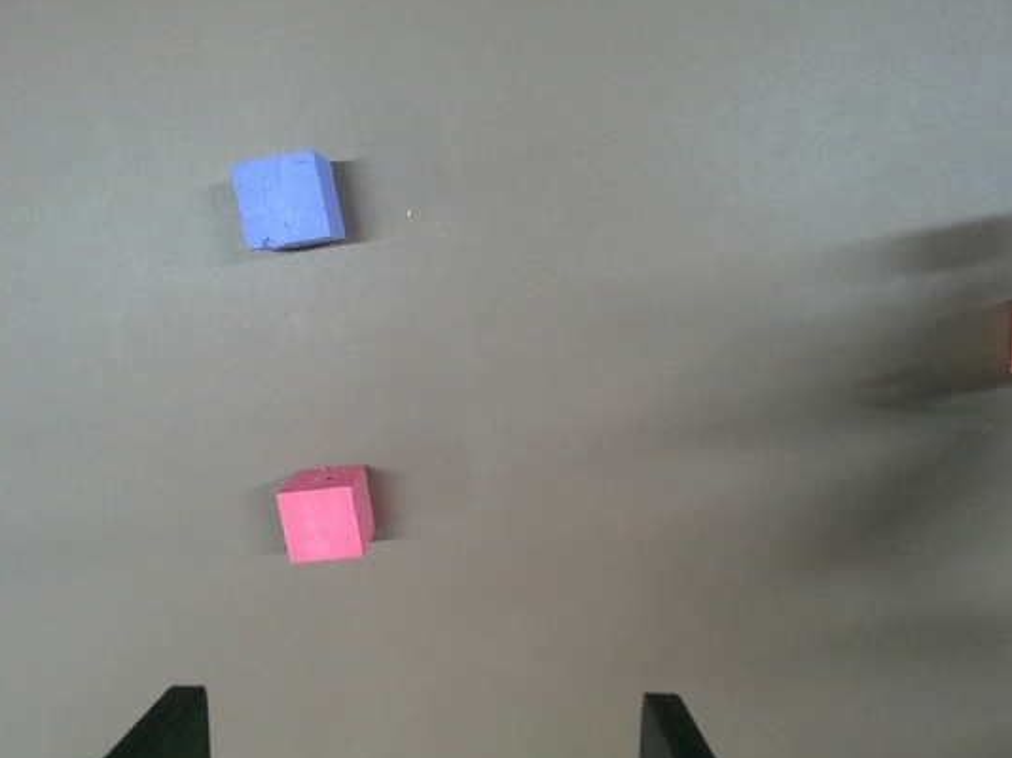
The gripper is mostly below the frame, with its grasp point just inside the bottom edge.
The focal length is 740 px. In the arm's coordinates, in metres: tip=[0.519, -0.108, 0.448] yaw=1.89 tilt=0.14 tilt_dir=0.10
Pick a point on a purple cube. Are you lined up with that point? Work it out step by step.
Purple cube: pixel (287, 192)
Where the gripper would land: (475, 410)
Offset right in the picture ≈ -0.125 m
Offset up in the picture ≈ 0.167 m
Picture right, in the arm's axes = (cos(yaw), sin(yaw)) = (cos(1.89), sin(1.89)) = (-0.314, 0.949)
Picture up, in the arm's axes = (-sin(yaw), cos(yaw)) = (-0.949, -0.314)
Move = offset right · picture right + offset up · picture up = -0.125 · (-0.314, 0.949) + 0.167 · (-0.949, -0.314) = (-0.119, -0.171) m
Target = tip + move = (0.519, -0.108) + (-0.119, -0.171) = (0.400, -0.279) m
Length of the move = √((-0.119)² + (-0.171)²) = 0.208 m
Lined up (within 0.02 m)? 0.208 ≥ 0.02, so no
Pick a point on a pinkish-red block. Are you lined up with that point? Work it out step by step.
Pinkish-red block: pixel (325, 506)
Where the gripper would land: (475, 410)
Offset right in the picture ≈ -0.116 m
Offset up in the picture ≈ -0.065 m
Picture right, in the arm's axes = (cos(yaw), sin(yaw)) = (cos(1.89), sin(1.89)) = (-0.314, 0.949)
Picture up, in the arm's axes = (-sin(yaw), cos(yaw)) = (-0.949, -0.314)
Move = offset right · picture right + offset up · picture up = -0.116 · (-0.314, 0.949) + (-0.065) · (-0.949, -0.314) = (0.098, -0.090) m
Target = tip + move = (0.519, -0.108) + (0.098, -0.090) = (0.617, -0.198) m
Length of the move = √(0.098² + (-0.090)²) = 0.133 m
Lined up (within 0.02 m)? 0.133 ≥ 0.02, so no
